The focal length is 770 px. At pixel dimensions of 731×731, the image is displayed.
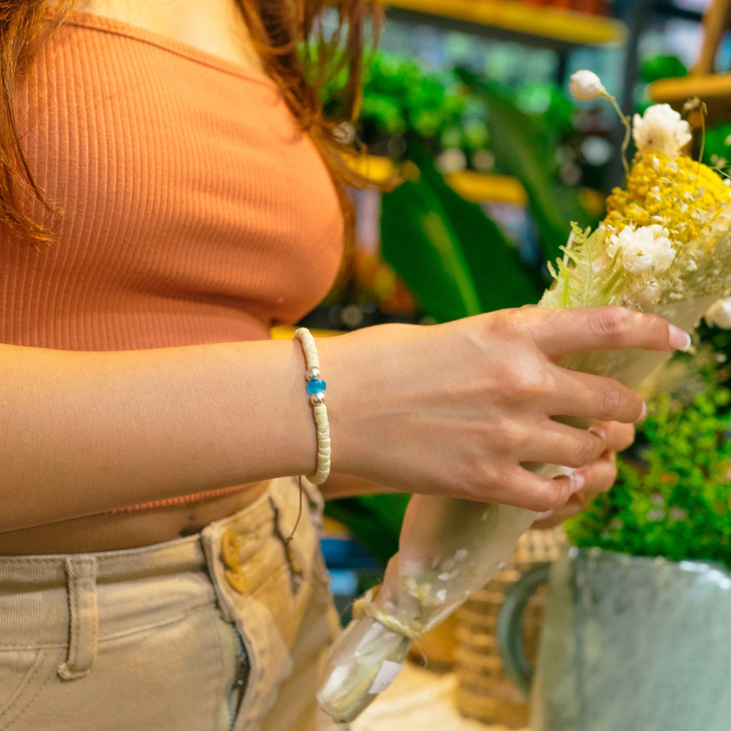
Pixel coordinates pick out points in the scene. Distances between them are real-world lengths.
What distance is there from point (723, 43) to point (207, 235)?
152 cm

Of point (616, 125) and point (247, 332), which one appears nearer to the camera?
point (247, 332)

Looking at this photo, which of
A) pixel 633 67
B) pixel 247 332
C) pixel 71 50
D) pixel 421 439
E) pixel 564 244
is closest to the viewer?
pixel 421 439

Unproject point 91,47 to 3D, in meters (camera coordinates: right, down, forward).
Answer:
(-0.19, -0.22, 0.52)

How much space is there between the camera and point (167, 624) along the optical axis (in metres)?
0.53

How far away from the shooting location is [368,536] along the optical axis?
1499mm

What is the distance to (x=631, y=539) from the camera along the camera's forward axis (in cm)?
75

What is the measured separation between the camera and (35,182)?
18.8 inches

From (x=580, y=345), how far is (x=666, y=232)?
108mm

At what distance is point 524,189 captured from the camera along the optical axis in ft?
5.42

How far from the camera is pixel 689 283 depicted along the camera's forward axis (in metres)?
0.52

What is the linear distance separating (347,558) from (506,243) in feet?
3.88

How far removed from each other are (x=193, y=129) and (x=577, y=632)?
57cm

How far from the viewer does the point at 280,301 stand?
64 centimetres

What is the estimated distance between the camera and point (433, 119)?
233 centimetres

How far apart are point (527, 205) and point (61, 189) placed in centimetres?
152

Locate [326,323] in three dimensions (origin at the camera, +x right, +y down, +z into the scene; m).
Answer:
(-0.12, -0.13, 2.31)

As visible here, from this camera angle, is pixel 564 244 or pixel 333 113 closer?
pixel 564 244

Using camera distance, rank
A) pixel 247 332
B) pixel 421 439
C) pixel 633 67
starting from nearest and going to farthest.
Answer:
1. pixel 421 439
2. pixel 247 332
3. pixel 633 67

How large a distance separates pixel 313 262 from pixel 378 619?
297 millimetres

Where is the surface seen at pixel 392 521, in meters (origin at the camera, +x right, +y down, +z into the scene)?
(0.05, 0.29, 1.44)

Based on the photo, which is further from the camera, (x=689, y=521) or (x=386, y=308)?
(x=386, y=308)

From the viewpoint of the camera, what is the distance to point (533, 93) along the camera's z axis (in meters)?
2.49
